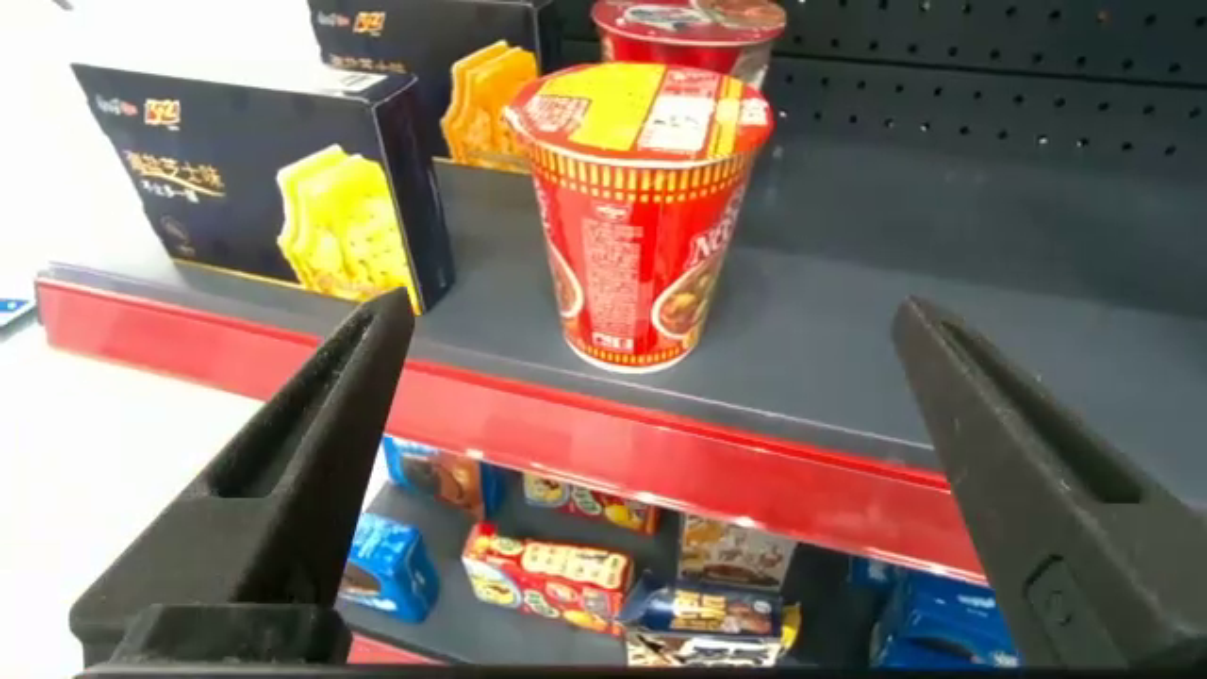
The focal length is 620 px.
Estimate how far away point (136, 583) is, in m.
0.066
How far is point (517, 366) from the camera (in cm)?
27.5
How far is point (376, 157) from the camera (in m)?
0.250
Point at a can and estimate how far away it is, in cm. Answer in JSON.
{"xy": [644, 134], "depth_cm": 21.0}
